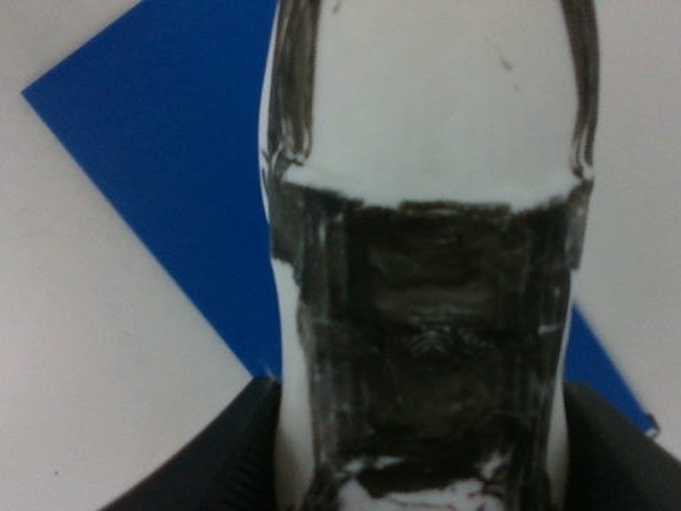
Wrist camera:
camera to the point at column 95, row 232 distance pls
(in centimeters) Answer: 20.0 centimeters.
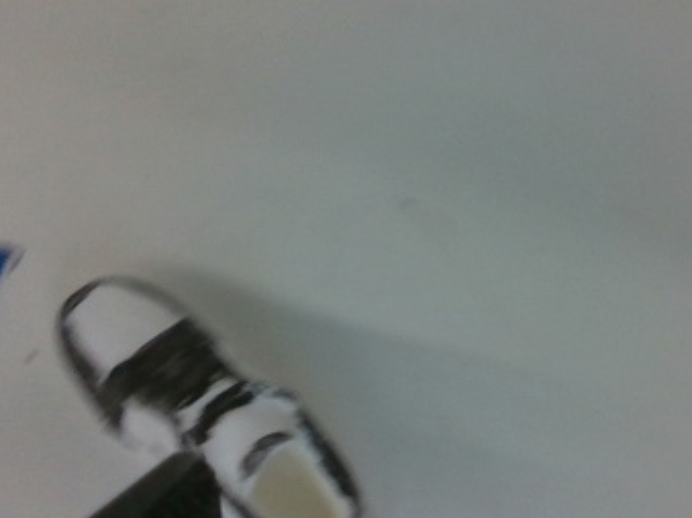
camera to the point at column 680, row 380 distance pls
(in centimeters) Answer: 42.1 centimeters.
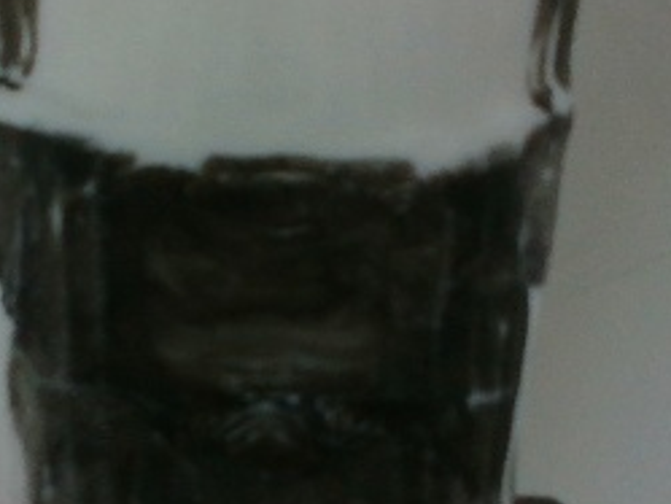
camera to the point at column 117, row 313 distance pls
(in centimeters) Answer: 7.8 centimeters.
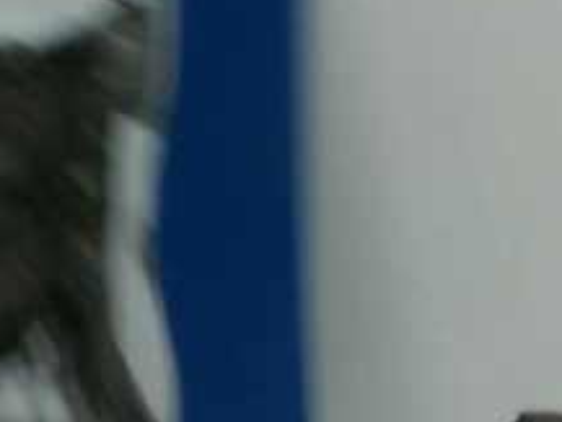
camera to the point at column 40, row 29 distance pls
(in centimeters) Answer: 12.0 centimeters.
